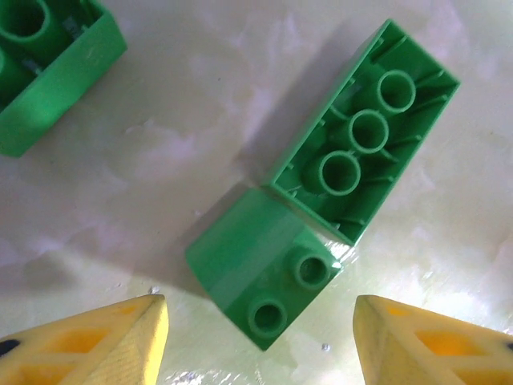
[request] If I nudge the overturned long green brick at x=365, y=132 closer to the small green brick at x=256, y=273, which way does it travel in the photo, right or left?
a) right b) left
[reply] b
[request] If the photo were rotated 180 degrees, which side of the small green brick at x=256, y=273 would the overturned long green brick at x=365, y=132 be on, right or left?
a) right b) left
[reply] b
